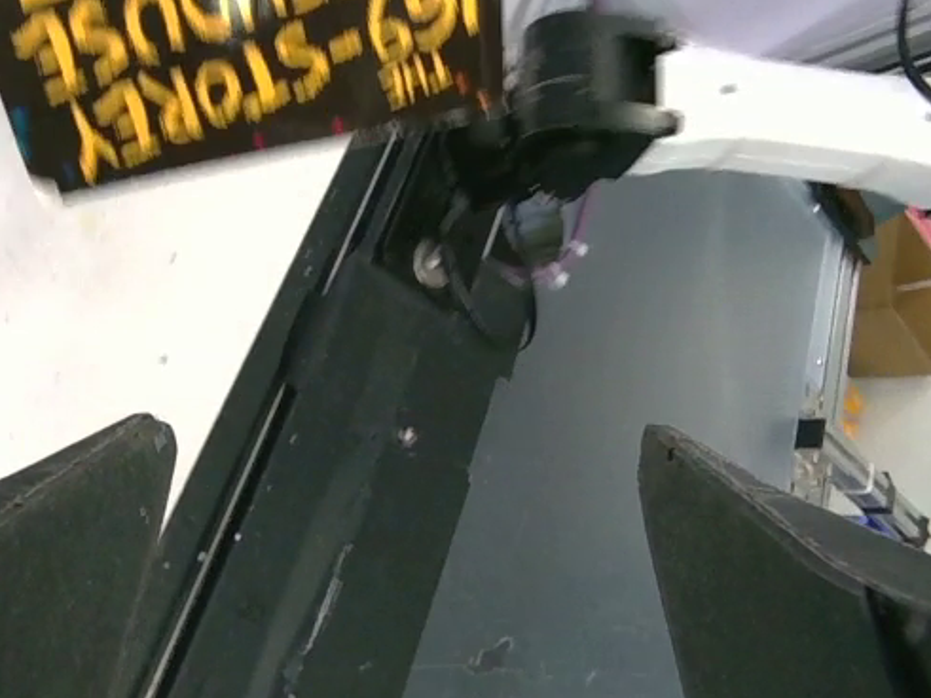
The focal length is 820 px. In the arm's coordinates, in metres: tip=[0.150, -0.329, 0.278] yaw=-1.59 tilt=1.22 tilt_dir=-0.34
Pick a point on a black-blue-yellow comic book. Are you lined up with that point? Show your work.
Black-blue-yellow comic book: at (224, 16)
Spot straight below the gripper: (22, 481)
Error right in the picture ≈ -0.017 m (as if seen from straight overhead; perspective puts the point's pixel right of the landing spot)
Error up in the picture ≈ 0.105 m
Picture right, in the arm's axes = (cos(yaw), sin(yaw)) = (cos(-1.59), sin(-1.59)) = (-0.019, -1.000)
Picture up, in the arm's axes = (-sin(yaw), cos(yaw)) = (1.000, -0.019)
Move = error right * picture right + error up * picture up = -0.017 * (-0.019, -1.000) + 0.105 * (1.000, -0.019) = (0.105, 0.015) m
New position = tip + move = (0.150, -0.329) + (0.105, 0.015) = (0.255, -0.314) m
Distance to move = sqrt(0.105^2 + 0.015^2) = 0.106 m
Lined up (within 0.02 m)? 0.106 >= 0.02, so no
